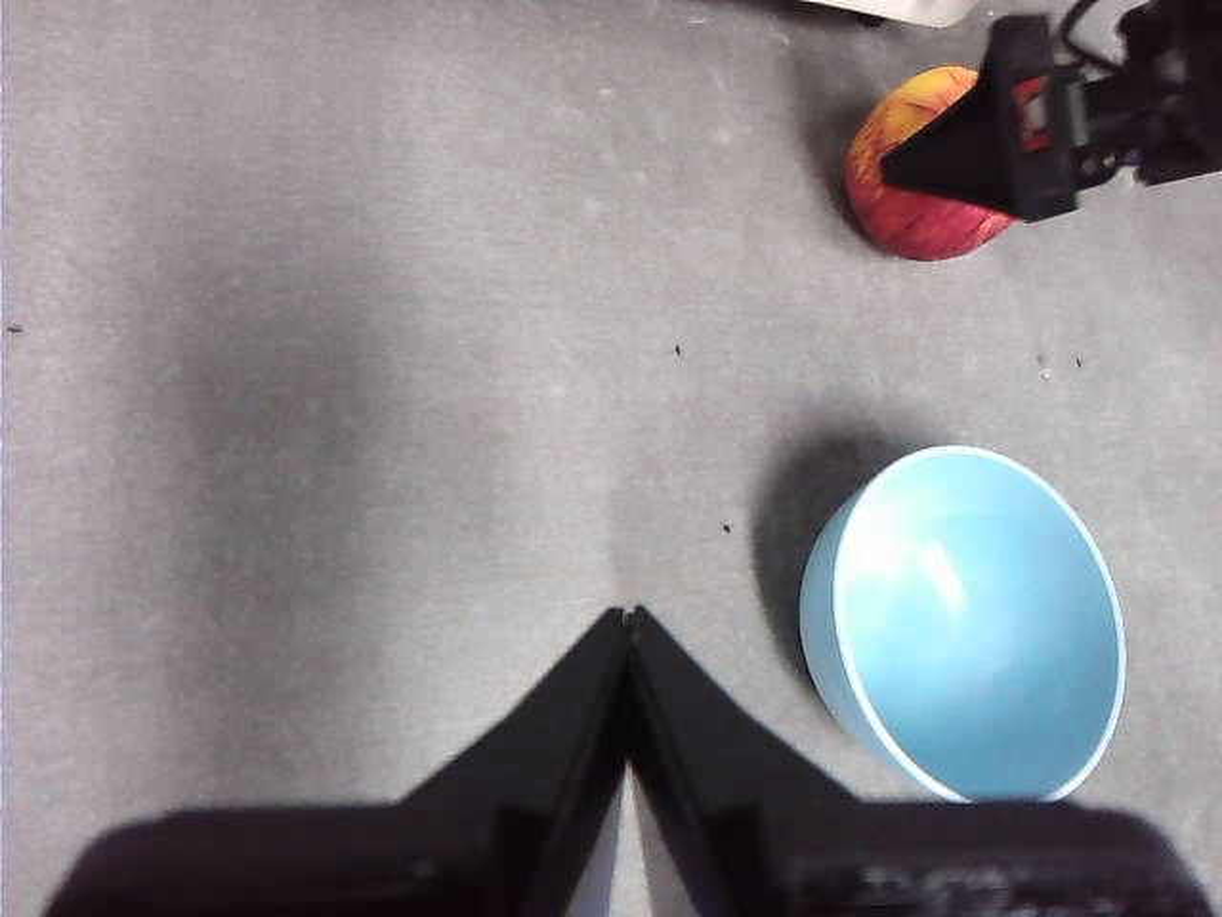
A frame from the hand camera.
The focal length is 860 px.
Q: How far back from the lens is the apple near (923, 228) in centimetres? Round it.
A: Roughly 36cm.
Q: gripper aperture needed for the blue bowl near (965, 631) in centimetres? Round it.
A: Roughly 12cm.
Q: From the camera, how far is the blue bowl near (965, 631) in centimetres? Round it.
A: Roughly 34cm.
